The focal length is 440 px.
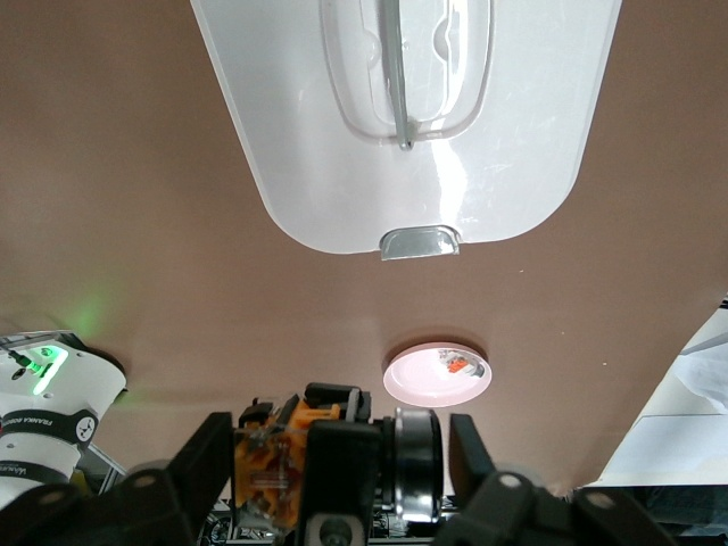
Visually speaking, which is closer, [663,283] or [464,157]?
[464,157]

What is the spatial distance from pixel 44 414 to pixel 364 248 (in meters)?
0.624

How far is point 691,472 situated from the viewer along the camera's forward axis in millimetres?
1077

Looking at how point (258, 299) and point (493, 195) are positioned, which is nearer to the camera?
point (493, 195)

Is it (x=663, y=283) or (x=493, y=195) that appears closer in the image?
(x=493, y=195)

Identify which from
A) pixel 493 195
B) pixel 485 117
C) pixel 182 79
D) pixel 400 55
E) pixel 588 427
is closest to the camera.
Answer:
pixel 400 55

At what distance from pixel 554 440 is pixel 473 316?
0.474 m

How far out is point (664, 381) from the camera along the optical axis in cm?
78.6

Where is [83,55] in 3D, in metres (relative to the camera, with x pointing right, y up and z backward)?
(-0.263, 0.206, -0.405)

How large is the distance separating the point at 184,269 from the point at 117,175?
0.490 feet

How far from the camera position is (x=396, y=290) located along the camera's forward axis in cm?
61.9

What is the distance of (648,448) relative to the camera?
98.3cm

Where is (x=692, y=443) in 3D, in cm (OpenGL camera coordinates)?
(71.1, -36.2, -95.7)

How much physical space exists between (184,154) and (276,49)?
0.255 m

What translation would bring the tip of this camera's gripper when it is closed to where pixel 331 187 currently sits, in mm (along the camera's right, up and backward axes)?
(-16, 130, -163)

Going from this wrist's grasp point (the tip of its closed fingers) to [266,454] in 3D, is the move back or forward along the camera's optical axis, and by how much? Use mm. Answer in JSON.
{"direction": "back", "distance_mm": 27}

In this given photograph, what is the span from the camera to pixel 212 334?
2.289ft

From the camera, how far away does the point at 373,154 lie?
0.308 meters

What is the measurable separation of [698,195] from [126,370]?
2.913 ft

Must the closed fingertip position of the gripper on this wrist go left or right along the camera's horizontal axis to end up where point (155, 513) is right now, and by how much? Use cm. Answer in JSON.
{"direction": "left", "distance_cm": 3.5}

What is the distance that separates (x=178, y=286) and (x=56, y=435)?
1.025 ft

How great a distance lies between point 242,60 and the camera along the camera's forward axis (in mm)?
265

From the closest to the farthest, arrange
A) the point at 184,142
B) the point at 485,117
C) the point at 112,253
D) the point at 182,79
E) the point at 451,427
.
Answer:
the point at 451,427, the point at 485,117, the point at 182,79, the point at 184,142, the point at 112,253

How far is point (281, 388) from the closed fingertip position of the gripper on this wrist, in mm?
675

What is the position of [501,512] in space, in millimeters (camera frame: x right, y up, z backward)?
(30, -52, -97)

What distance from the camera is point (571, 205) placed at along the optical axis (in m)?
0.513

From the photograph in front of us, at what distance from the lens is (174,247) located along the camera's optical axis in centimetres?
56.7
